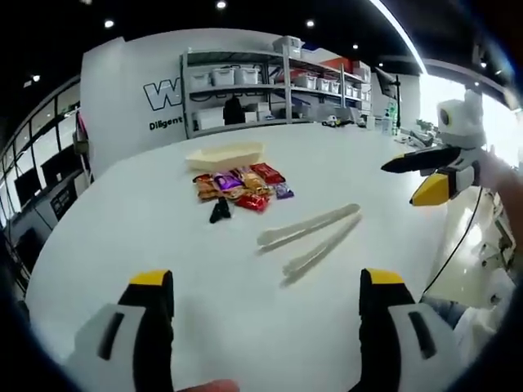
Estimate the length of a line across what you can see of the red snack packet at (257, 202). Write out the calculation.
Real size ≈ 4.1 cm
Endpoints: (240, 197), (267, 206)
Apparent size = sqrt((267 - 240)^2 + (206 - 197)^2) = 28 px
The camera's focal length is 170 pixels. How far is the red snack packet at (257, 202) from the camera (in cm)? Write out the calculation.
Depth = focal length * real size / apparent size = 170 * 4.1 / 28 = 24.9 cm
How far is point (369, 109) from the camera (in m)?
3.675
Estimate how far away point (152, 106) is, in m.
1.845
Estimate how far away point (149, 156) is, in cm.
70.2
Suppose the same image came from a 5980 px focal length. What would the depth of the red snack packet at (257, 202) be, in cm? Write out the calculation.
Depth = focal length * real size / apparent size = 5980 * 4.1 / 28 = 875.6 cm
